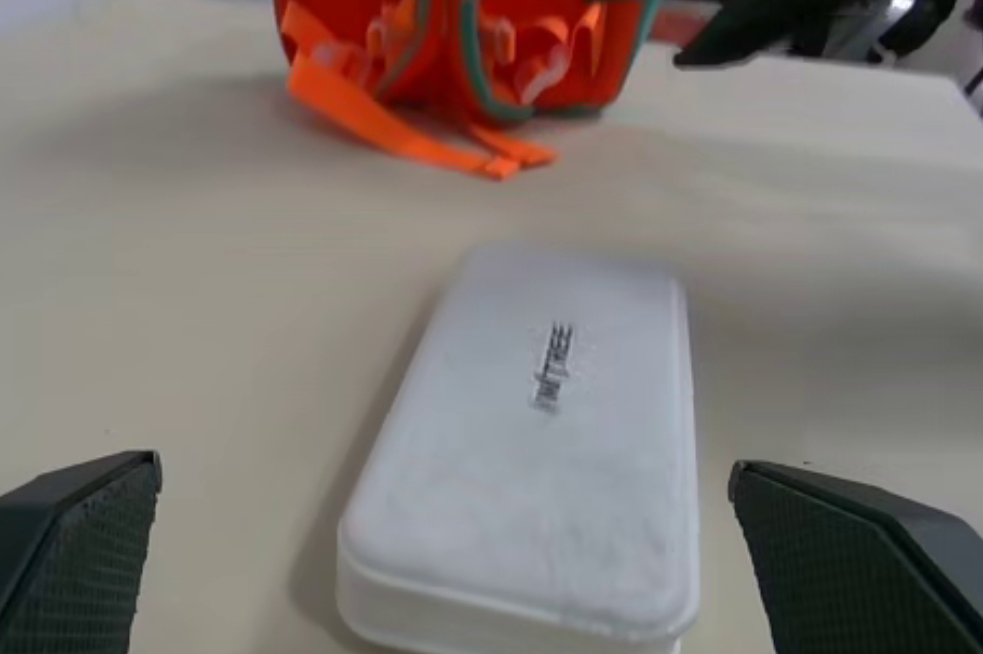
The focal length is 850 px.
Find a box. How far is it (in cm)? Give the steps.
Location: (551, 452)
Edge pixels: (381, 429), (698, 496)
Span in the image = sqrt((698 - 381)**2 + (496 - 429)**2) = 324 px
Actual span ~ 7.9 cm
Distance from the camera = focal length * actual span / span in the image = 850 * 7.9 / 324 = 20.7 cm
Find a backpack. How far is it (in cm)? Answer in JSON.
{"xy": [454, 9], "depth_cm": 43.9}
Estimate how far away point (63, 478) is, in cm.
8.9
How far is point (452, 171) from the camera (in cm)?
46.0
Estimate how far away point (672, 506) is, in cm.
19.7
